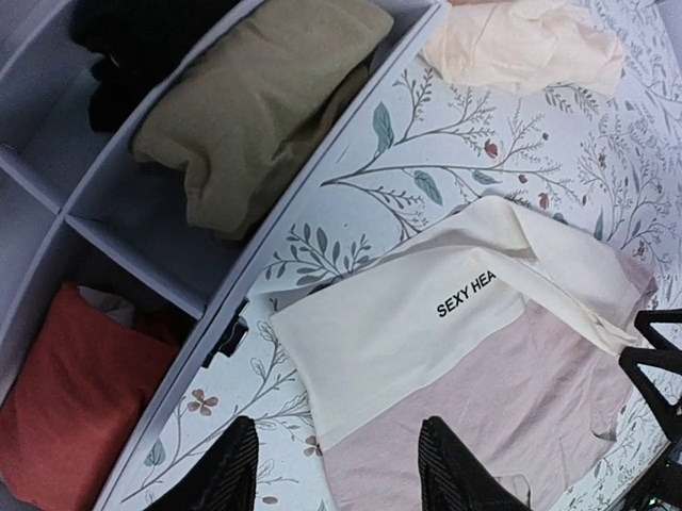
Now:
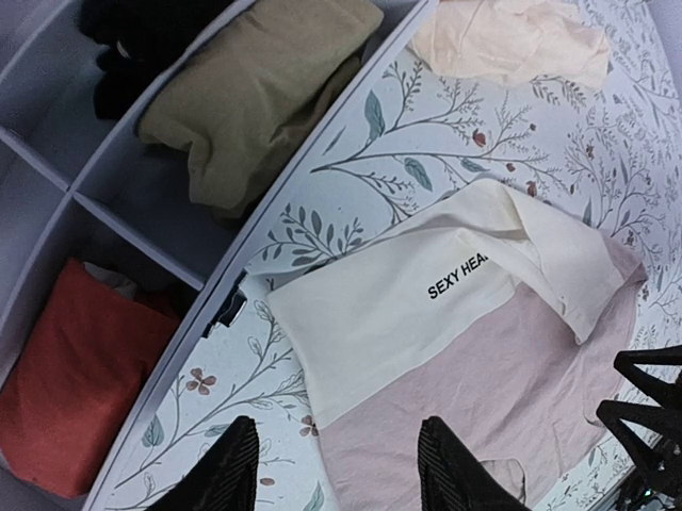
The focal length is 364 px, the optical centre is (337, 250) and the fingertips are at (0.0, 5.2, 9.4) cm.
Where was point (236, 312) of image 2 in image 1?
[236, 343]
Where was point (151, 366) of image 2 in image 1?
[152, 394]
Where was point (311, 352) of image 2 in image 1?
[316, 373]
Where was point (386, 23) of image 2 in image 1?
[396, 30]
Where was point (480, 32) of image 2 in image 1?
[493, 38]
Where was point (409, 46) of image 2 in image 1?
[420, 53]
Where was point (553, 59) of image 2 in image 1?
[568, 66]
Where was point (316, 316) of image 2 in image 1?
[321, 337]
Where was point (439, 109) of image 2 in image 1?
[450, 118]
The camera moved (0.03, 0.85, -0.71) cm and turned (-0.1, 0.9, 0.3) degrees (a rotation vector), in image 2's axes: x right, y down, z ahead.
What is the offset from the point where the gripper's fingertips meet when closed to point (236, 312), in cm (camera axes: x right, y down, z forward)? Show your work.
Match in image 1: (236, 343)
Lens distortion: too large to triangulate
Depth by eye ≈ 11.9 cm
Right of the camera = (x − centre x) × depth ÷ focal length = (236 − 337) × 11.9 ÷ 364 = -3.3 cm
Down from the camera = (y − centre y) × depth ÷ focal length = (312 − 250) × 11.9 ÷ 364 = 2.0 cm
Offset = (right, down, depth) − fingertips = (-3.3, 2.0, 11.9) − (0.0, 5.2, 9.4) = (-3.3, -3.2, 2.5) cm
Between the fingers? no
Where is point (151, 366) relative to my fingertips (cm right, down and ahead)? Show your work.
Match in image 1: (152, 394)
Lens distortion: too large to triangulate
Depth by eye ≈ 11.6 cm
Right of the camera ≈ -6.8 cm
Down from the camera ≈ 4.2 cm
Offset = (right, down, depth) − fingertips = (-6.8, 4.2, 11.6) − (0.0, 5.2, 9.4) = (-6.8, -1.0, 2.2) cm
Between the fingers? no
